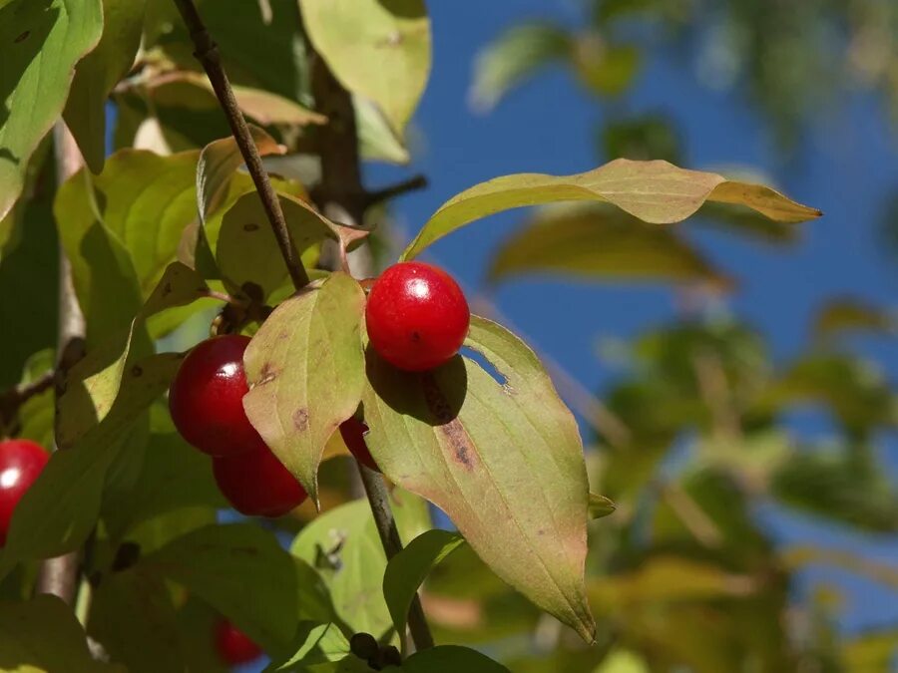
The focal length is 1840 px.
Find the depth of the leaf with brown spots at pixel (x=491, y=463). 22.7cm
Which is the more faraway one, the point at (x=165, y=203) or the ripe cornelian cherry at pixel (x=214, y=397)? the point at (x=165, y=203)
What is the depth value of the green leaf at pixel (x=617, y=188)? 23.9cm
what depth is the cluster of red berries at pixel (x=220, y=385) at 23.9cm
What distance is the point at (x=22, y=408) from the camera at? 31.1cm
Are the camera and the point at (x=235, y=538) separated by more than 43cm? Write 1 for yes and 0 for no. 0
